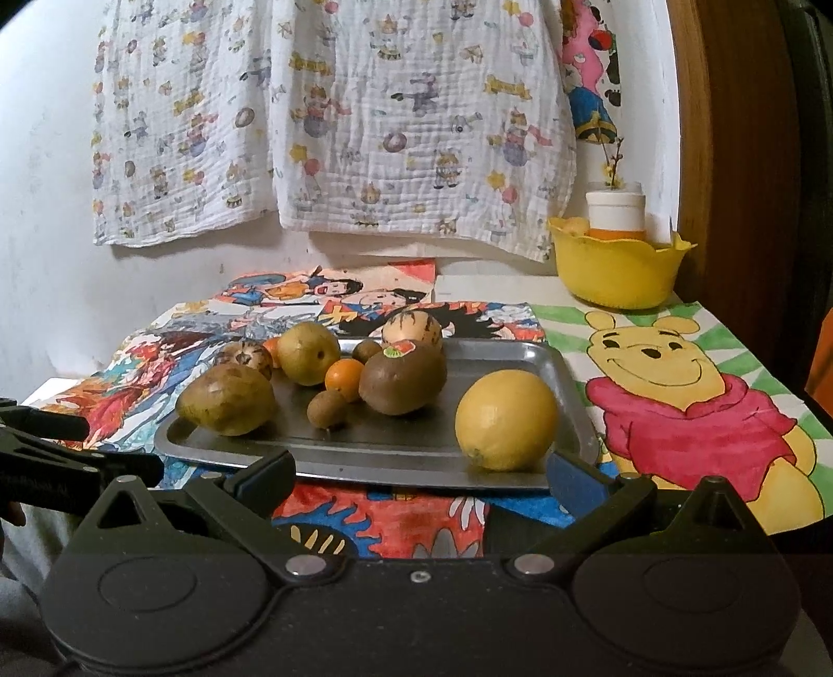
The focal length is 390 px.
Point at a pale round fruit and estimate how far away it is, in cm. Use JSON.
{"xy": [507, 414], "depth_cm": 19.2}
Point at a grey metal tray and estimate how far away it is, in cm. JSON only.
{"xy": [412, 450], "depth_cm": 24.6}
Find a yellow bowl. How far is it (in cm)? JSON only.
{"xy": [611, 273], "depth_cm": 42.1}
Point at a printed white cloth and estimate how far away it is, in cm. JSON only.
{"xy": [415, 116], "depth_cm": 50.6}
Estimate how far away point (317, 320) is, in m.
0.465
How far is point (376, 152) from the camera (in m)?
0.534
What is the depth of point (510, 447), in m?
0.187
